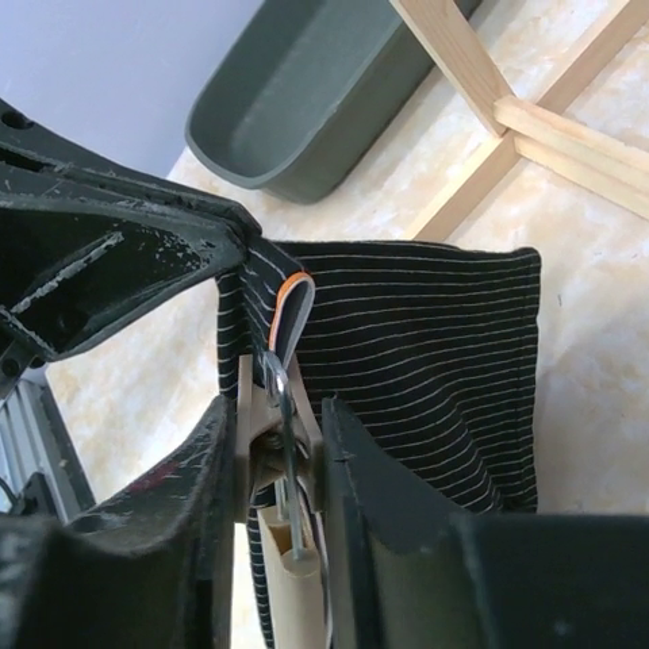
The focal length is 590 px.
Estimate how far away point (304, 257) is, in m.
0.19
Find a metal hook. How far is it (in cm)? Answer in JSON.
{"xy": [275, 371], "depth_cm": 14.8}
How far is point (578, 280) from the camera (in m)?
0.33
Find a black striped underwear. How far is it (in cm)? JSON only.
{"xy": [414, 341], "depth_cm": 21.0}
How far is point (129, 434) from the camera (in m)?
0.58
